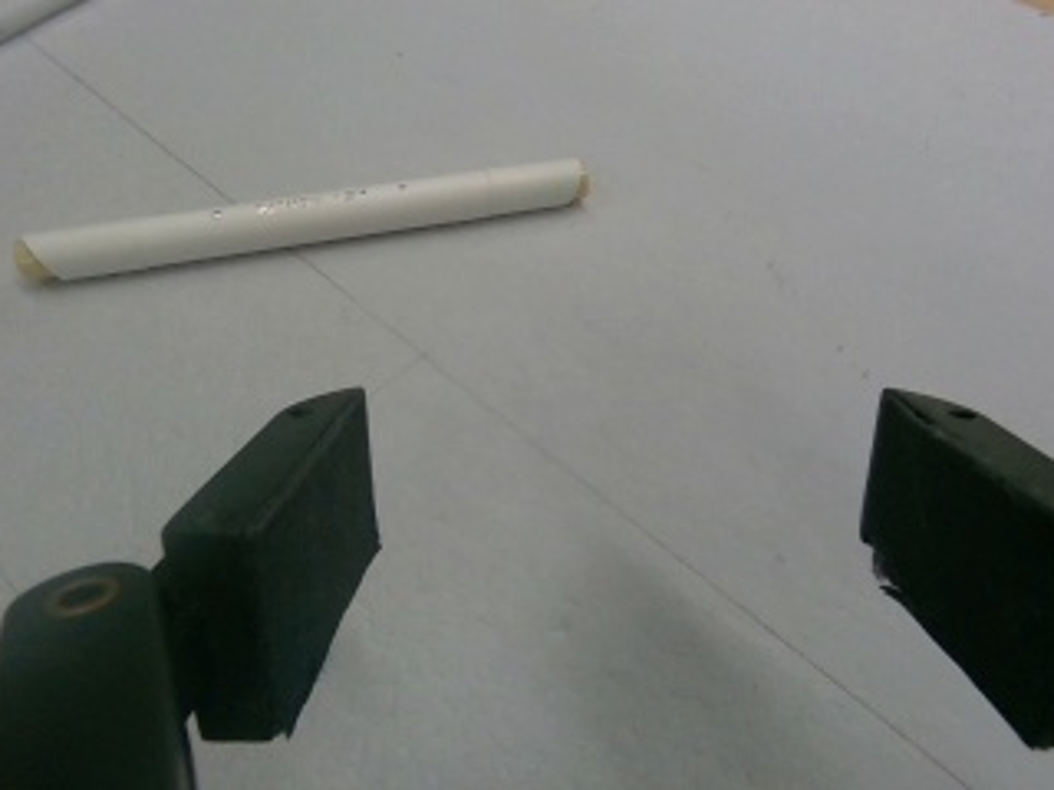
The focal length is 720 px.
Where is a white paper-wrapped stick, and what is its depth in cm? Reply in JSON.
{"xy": [301, 212], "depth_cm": 18.7}
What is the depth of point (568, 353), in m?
0.18
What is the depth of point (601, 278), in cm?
19.2
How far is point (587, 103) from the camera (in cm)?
24.0
